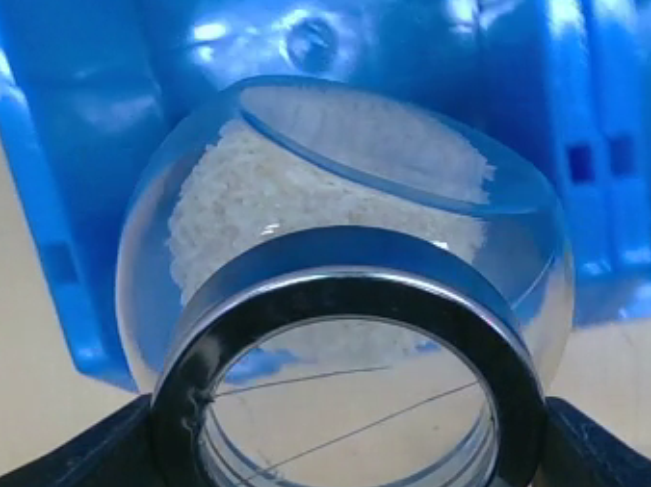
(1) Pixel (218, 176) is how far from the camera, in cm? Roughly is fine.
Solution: 15
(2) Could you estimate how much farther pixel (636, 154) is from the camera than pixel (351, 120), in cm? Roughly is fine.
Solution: 4
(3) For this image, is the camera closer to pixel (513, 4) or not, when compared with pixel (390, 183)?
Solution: no
